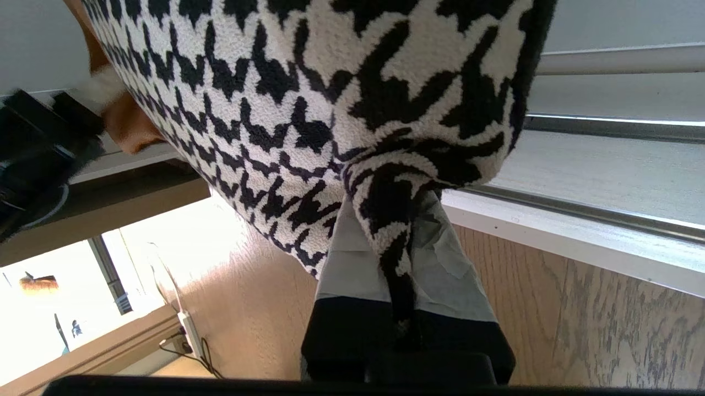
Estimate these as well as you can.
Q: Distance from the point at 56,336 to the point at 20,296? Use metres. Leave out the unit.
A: 0.267
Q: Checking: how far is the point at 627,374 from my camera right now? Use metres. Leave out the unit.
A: 0.240
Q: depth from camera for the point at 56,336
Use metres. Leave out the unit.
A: 1.822
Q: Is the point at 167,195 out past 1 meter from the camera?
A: Nope
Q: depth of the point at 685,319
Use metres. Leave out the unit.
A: 0.205
